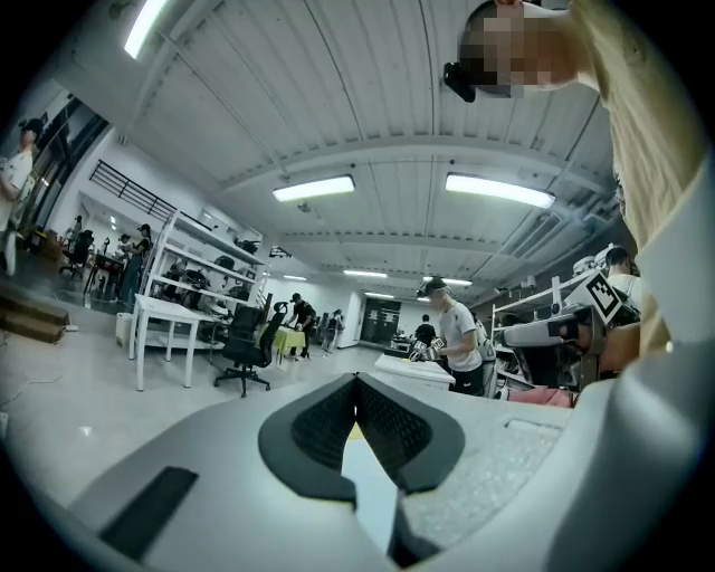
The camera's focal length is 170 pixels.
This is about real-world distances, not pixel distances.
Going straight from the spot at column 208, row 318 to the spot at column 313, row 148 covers 109.1 in.
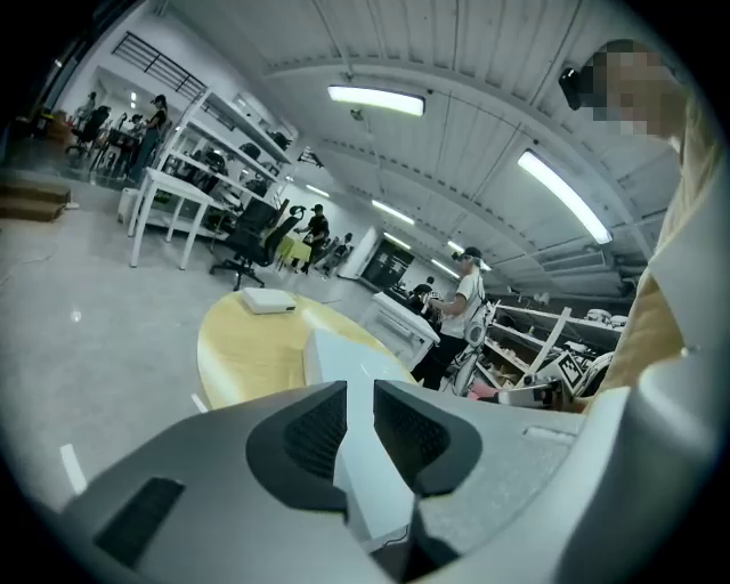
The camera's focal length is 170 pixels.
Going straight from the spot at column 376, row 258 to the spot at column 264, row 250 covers 133.9 in.
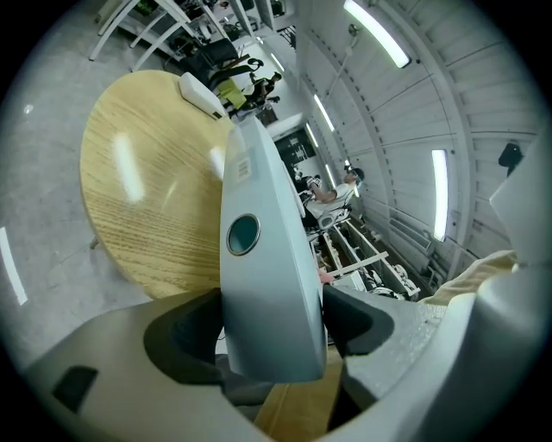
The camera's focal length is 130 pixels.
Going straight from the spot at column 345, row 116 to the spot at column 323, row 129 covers 46.7 in.
